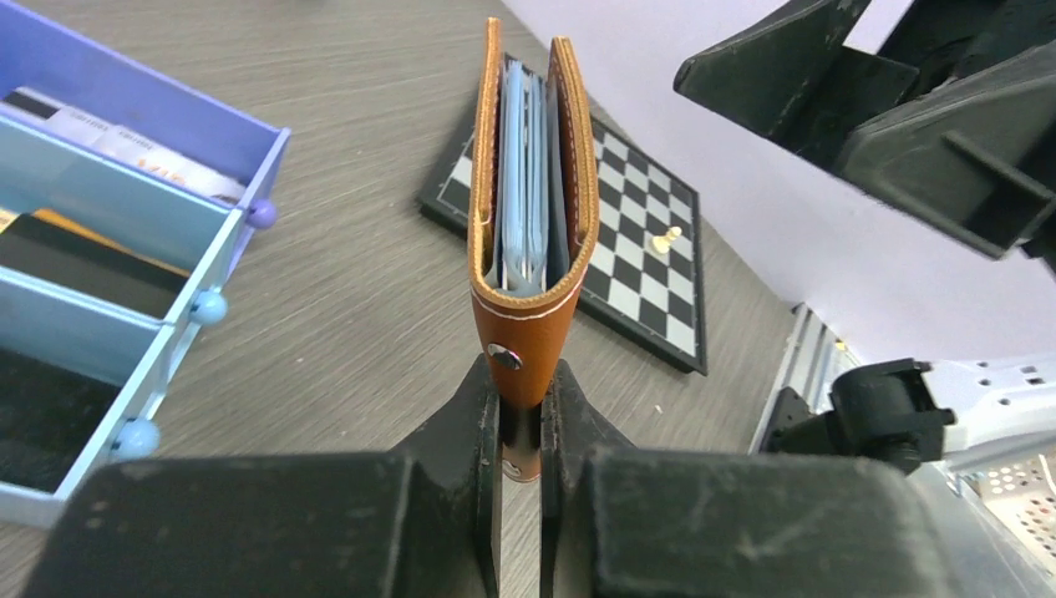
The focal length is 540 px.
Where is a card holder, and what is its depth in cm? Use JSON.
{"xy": [533, 187], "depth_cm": 9.4}
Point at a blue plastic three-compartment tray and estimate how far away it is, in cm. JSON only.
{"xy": [122, 348], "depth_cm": 23.8}
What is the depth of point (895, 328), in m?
0.720
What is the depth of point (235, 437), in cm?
29.0
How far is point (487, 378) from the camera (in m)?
0.121
